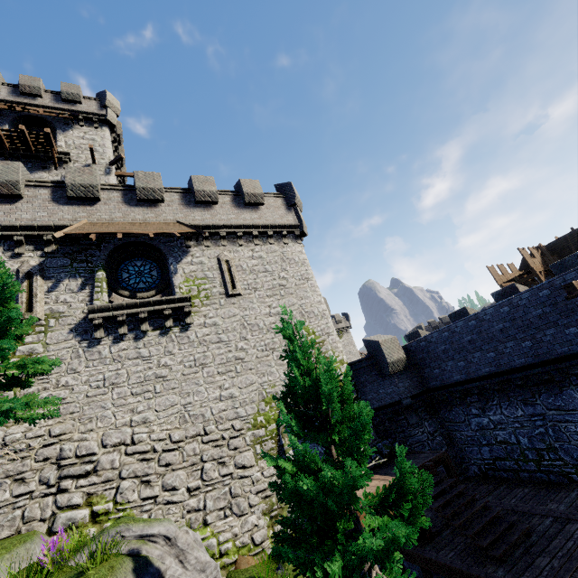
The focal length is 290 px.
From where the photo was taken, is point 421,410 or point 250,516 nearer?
point 250,516

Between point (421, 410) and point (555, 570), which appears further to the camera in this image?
point (421, 410)

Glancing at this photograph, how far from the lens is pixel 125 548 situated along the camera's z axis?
6.42m

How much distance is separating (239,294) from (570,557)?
14481mm

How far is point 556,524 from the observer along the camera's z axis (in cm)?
905

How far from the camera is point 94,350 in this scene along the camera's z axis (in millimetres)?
11867

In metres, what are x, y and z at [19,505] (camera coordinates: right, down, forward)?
(-8.07, 6.48, 8.66)

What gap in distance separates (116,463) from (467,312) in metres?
19.0

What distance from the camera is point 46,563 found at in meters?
6.61

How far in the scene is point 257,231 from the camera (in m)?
17.8

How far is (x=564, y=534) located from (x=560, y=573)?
1836 millimetres

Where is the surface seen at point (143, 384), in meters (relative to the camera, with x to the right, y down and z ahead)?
(-6.04, 3.94, 11.96)

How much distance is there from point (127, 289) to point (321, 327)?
33.9 feet

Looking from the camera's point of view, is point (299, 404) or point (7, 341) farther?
point (7, 341)

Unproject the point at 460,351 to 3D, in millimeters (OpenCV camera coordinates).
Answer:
(8143, 2986, 13750)

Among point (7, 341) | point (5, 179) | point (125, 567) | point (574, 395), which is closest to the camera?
point (125, 567)

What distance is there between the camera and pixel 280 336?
50.3 ft

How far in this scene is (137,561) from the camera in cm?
614

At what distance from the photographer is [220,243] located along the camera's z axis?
54.8 ft

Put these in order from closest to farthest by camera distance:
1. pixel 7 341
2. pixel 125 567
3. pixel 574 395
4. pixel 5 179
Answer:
pixel 125 567 → pixel 7 341 → pixel 574 395 → pixel 5 179

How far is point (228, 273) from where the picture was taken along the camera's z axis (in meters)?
15.9

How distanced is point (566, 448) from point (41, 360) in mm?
18629

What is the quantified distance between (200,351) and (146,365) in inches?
88.6
